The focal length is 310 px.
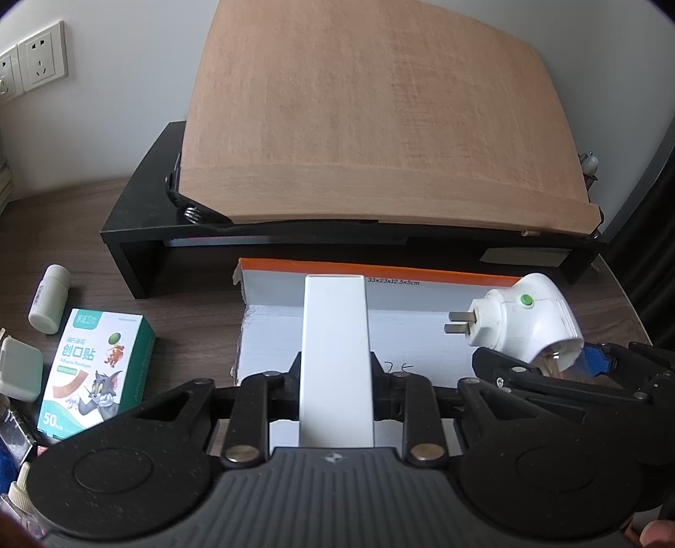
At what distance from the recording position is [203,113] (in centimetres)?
18.7

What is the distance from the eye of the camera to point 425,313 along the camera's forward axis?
10.12 inches

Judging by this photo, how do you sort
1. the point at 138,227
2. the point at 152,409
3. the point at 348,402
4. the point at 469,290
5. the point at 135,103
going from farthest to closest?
1. the point at 135,103
2. the point at 469,290
3. the point at 138,227
4. the point at 348,402
5. the point at 152,409

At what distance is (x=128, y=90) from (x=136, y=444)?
1.316ft

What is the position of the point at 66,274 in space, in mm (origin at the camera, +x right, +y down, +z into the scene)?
(-246, -13, 209)

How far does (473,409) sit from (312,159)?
179mm

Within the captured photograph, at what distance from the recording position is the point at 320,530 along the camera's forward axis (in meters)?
0.040

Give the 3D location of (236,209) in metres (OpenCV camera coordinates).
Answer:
(-0.058, -0.046, 0.173)

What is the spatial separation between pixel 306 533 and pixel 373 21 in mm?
346

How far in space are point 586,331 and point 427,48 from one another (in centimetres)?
34.9

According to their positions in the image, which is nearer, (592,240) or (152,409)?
(152,409)

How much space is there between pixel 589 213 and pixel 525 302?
195 millimetres

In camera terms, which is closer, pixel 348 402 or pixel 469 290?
pixel 348 402

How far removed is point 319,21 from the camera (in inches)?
8.17

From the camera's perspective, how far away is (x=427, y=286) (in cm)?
23.3

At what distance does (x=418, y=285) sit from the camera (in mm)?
232

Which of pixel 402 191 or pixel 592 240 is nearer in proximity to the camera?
pixel 402 191

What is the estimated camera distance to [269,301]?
0.237 m

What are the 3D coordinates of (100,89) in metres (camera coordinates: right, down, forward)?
(-0.291, -0.245, 0.247)

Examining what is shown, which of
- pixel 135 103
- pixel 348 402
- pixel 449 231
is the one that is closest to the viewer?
pixel 348 402

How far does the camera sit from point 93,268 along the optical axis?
0.244 m

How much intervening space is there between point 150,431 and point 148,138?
0.397 meters

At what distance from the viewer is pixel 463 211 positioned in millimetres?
201
